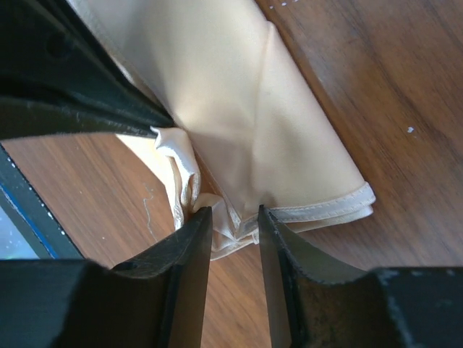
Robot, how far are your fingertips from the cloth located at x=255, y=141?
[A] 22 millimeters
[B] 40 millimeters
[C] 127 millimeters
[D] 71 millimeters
B
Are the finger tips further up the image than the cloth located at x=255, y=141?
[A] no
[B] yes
A
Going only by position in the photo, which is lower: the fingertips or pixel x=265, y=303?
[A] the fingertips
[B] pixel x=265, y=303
B
